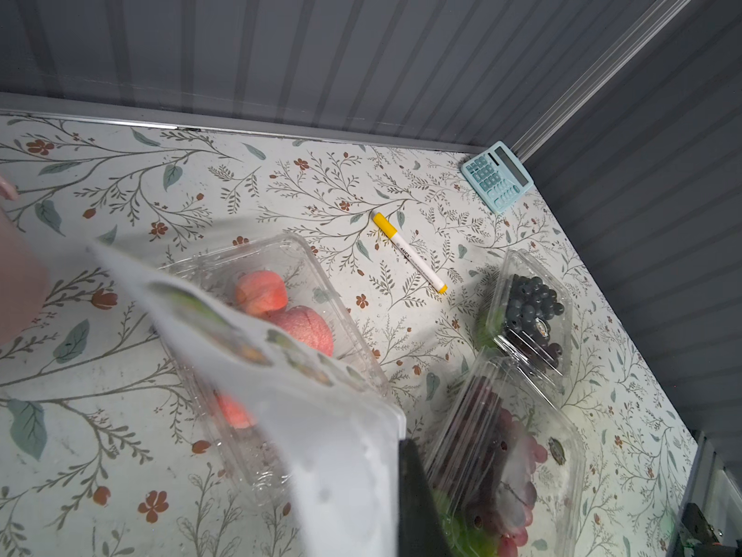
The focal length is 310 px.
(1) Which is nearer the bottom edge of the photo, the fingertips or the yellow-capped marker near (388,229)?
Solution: The fingertips are closer to the bottom edge than the yellow-capped marker near (388,229).
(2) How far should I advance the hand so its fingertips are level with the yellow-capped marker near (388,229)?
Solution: The yellow-capped marker near (388,229) is 353 mm ahead.
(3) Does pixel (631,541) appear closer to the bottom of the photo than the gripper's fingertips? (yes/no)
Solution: Yes.
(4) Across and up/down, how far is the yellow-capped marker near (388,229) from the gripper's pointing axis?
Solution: Move the gripper 10 mm to the left and 52 mm down.
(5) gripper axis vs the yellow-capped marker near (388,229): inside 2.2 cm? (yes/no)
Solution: No
